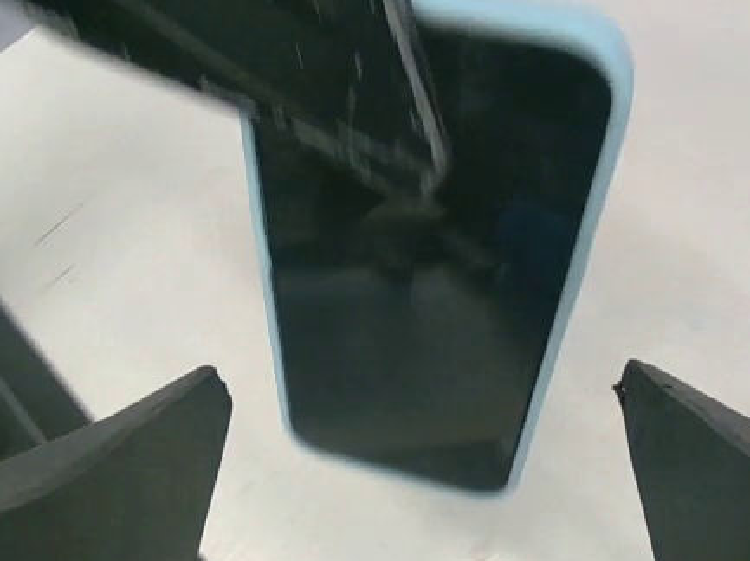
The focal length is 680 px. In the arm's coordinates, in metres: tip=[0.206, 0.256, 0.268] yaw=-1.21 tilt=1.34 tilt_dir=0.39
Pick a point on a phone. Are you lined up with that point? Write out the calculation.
Phone: at (420, 315)
Spot straight below the gripper: (451, 438)
Offset right in the image ≈ -0.003 m
Offset up in the image ≈ 0.020 m
Image right, in the arm's axes = (cos(yaw), sin(yaw)) = (cos(-1.21), sin(-1.21)) = (0.353, -0.936)
Image up, in the arm's axes = (-sin(yaw), cos(yaw)) = (0.936, 0.353)
Move = offset right · image right + offset up · image up = -0.003 · (0.353, -0.936) + 0.020 · (0.936, 0.353) = (0.018, 0.010) m
Target = tip + move = (0.206, 0.256) + (0.018, 0.010) = (0.224, 0.266) m
Length of the move = √(0.018² + 0.010²) = 0.021 m
Lined up (within 0.02 m)? 0.021 ≥ 0.02, so no
